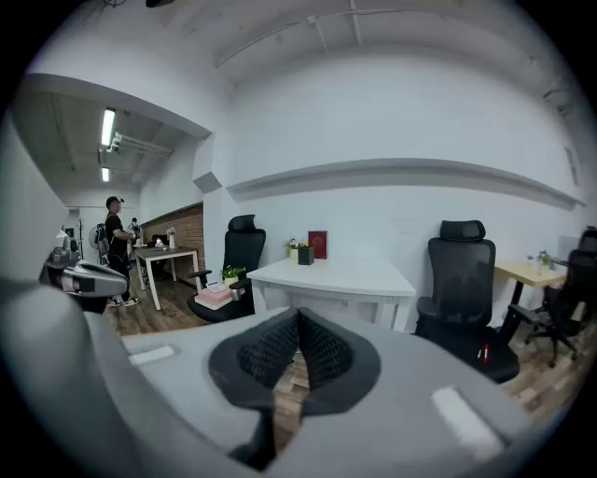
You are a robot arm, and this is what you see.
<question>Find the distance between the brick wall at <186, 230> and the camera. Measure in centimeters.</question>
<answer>About 207.5 centimeters</answer>
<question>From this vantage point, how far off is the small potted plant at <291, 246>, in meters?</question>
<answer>About 1.140 meters</answer>
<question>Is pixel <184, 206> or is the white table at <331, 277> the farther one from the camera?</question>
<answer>Pixel <184, 206></answer>
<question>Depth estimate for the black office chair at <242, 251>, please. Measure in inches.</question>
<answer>About 50.1 inches</answer>
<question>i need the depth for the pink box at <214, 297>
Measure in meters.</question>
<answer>About 0.897 meters</answer>
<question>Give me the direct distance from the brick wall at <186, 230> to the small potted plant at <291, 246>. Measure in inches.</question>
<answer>About 84.4 inches</answer>
